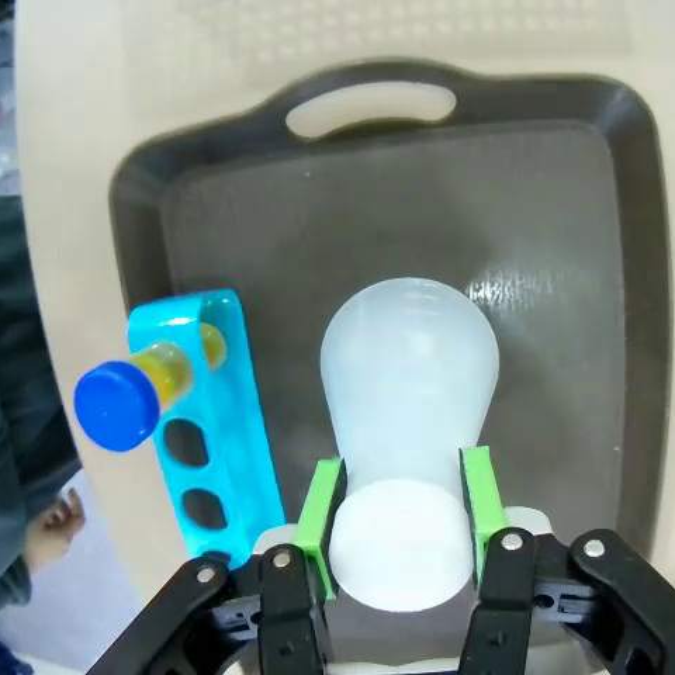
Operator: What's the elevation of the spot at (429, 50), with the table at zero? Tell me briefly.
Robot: It's 0 mm up.
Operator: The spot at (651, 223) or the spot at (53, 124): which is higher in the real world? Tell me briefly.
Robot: The spot at (651, 223) is higher.
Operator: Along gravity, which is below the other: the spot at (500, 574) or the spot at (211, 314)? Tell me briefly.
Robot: The spot at (211, 314) is lower.
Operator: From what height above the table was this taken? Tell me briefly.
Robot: The camera is at 271 mm.
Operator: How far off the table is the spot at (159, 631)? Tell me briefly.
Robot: It's 209 mm up.
